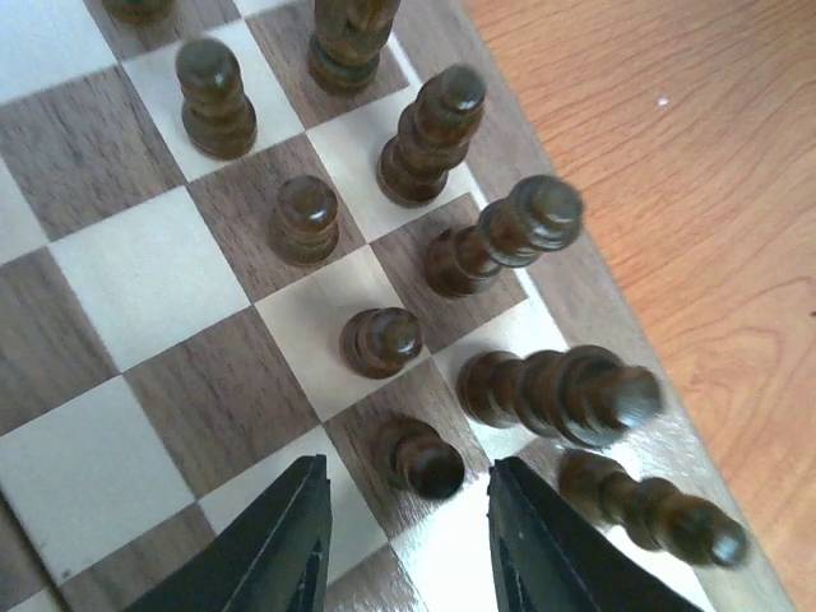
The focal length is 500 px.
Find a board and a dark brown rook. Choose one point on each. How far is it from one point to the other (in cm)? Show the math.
Board: pixel (171, 372), depth ≈ 10.5 cm
Dark brown rook: pixel (661, 517), depth ≈ 9.3 cm
Difference across the image ≈ 10.1 cm
Depth difference = 10.5 − 9.3 = 1.2 cm
Distance = √(difference across the image² + depth difference²) = √(10.1² + 1.2²) = 10.2 cm
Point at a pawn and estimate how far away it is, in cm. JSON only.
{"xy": [219, 120], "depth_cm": 9.9}
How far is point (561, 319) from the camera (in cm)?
12.8
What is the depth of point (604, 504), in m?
0.110
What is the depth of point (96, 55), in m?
0.108
